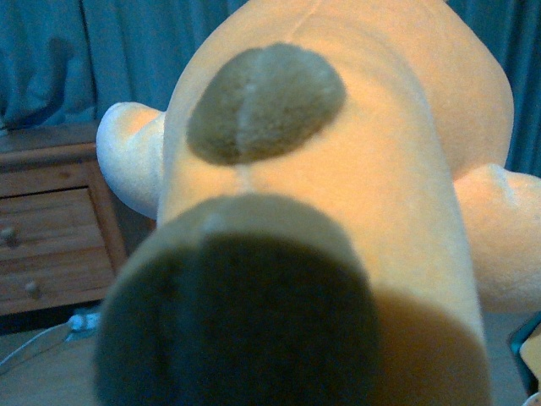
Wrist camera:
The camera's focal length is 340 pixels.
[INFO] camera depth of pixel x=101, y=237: 0.850 m.
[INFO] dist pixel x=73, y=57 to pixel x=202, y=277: 1.058 m.
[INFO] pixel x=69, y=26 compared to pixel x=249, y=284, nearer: Pixel x=249, y=284.
